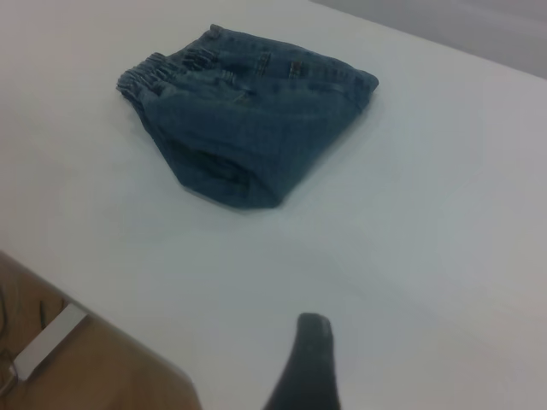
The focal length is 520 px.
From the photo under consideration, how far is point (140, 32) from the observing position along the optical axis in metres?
0.708

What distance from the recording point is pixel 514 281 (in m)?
0.468

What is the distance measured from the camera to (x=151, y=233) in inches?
19.26

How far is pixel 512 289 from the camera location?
1.515ft

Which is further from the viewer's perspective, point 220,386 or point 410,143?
point 410,143

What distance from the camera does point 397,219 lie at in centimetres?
50.4

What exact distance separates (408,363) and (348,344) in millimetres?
49

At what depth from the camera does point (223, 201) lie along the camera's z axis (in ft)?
1.648

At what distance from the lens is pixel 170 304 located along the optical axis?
44.7 centimetres

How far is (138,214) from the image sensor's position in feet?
1.651

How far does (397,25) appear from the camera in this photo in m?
0.827

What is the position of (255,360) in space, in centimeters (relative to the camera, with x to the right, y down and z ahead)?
(-1.0, 12.0, 41.5)

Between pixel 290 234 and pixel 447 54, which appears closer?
pixel 290 234

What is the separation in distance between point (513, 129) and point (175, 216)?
39.1 centimetres

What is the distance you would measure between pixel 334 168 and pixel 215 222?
0.140 meters

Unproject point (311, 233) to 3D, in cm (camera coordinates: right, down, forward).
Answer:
(4.0, 2.2, 49.1)

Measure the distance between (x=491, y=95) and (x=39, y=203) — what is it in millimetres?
524

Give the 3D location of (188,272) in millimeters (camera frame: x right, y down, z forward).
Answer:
(-71, 56, 463)

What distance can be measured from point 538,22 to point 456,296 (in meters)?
0.479

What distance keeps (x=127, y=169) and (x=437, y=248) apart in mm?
317

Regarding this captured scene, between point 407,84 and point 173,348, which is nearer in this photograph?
point 173,348
